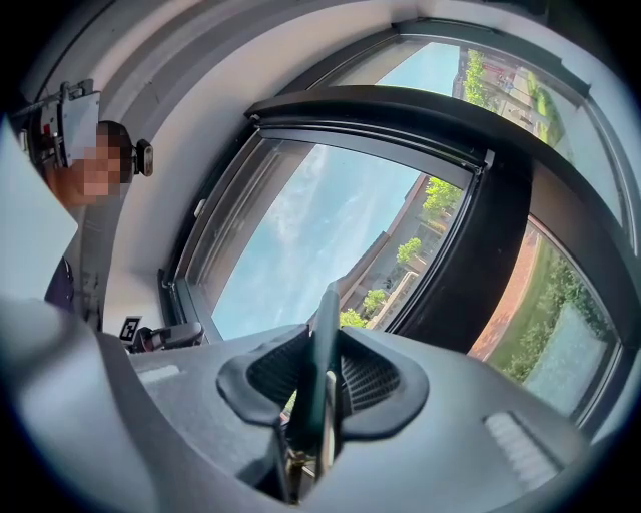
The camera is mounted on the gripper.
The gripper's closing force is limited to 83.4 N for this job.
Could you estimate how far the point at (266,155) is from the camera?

around 50.9cm

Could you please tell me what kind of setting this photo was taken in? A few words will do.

Indoors, beside large windows

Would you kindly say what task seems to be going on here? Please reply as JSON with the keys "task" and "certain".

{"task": "holding a thin upright object in the gripper near a window, possibly to clean the glass", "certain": false}

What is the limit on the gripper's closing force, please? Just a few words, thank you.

83.4 N

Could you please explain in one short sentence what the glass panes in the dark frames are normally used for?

They let in daylight and give a view outside while keeping the weather out.

